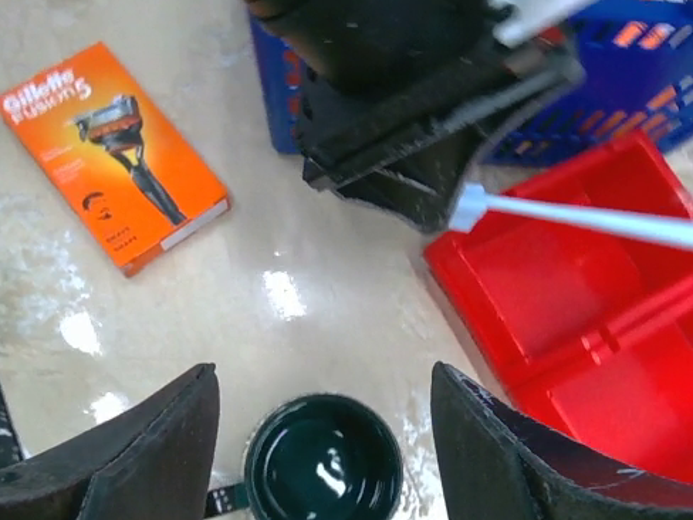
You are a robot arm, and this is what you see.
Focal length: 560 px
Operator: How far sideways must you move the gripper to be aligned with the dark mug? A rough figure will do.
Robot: left: 3 millimetres
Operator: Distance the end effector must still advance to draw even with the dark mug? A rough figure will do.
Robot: around 75 millimetres
